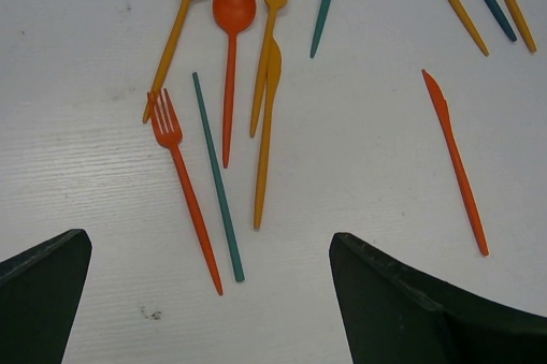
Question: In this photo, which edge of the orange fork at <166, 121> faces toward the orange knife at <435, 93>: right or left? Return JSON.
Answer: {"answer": "right"}

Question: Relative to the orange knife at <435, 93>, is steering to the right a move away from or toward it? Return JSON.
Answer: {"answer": "toward"}

